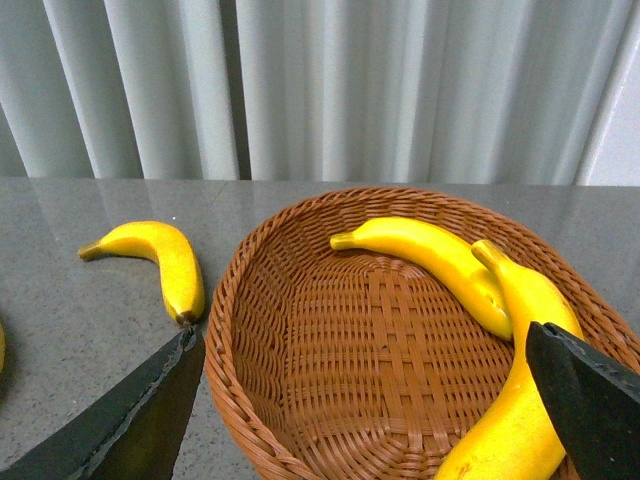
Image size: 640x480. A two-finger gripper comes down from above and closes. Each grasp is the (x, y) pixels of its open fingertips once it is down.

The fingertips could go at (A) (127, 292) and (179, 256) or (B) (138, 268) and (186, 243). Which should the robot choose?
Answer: B

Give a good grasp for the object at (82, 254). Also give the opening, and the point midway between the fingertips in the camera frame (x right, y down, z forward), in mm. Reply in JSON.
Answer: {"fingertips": [[146, 275], [197, 250]], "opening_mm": 59, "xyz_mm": [-149, 18, 402]}

